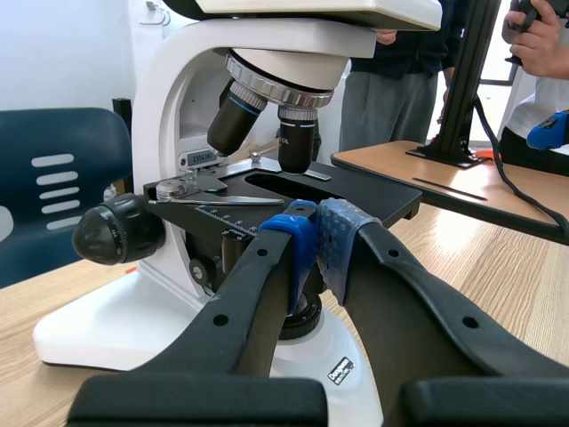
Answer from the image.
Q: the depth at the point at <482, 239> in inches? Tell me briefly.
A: Around 23.2 inches.
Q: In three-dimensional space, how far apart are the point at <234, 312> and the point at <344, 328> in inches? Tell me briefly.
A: Approximately 9.0 inches.
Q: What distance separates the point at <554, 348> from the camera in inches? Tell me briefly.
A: Close to 14.4 inches.
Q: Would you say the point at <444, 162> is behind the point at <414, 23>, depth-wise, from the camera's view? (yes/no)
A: Yes.
